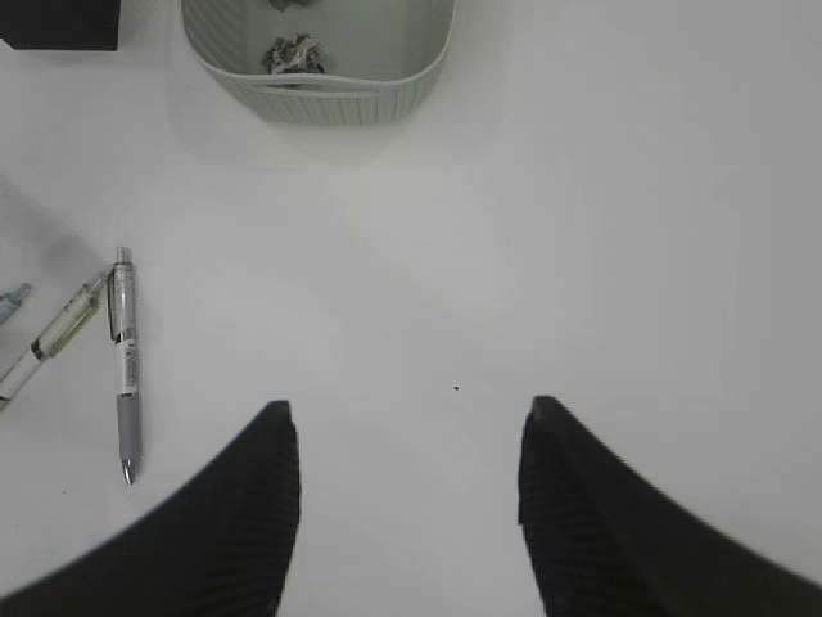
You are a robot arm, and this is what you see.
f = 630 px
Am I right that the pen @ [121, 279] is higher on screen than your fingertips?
yes

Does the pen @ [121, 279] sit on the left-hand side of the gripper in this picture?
yes

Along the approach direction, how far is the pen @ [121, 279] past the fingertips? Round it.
28 centimetres

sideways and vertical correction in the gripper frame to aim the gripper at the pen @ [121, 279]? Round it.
18 centimetres to the left, 9 centimetres down

